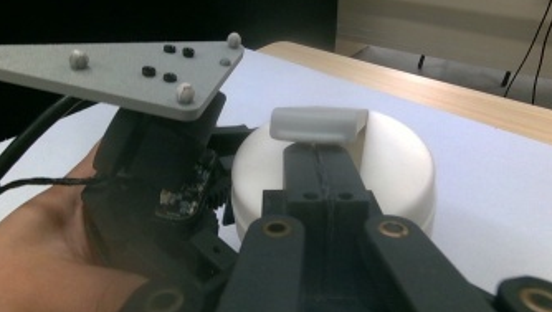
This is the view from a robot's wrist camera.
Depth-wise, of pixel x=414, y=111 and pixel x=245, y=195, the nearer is pixel x=245, y=195.
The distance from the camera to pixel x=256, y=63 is 50.7 cm.
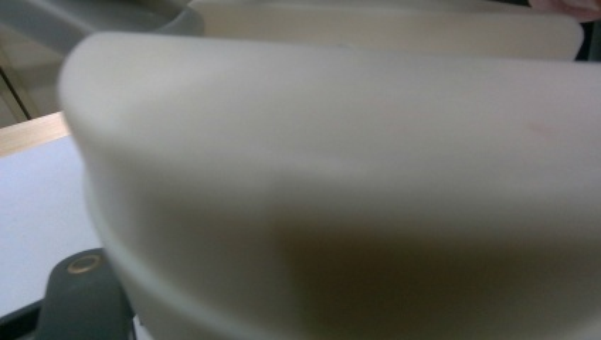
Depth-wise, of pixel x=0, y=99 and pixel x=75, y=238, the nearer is pixel x=75, y=238.
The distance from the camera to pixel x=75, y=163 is 20.6 cm.
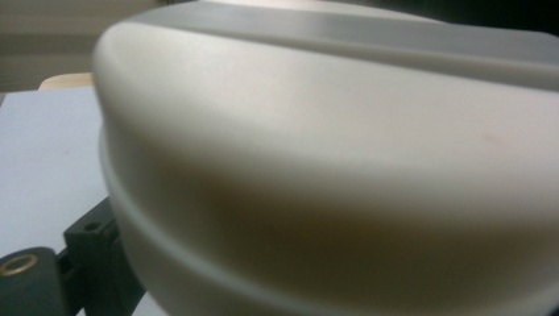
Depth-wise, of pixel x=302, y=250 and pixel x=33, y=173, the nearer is pixel x=302, y=250.
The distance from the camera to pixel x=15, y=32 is 100.9 cm.
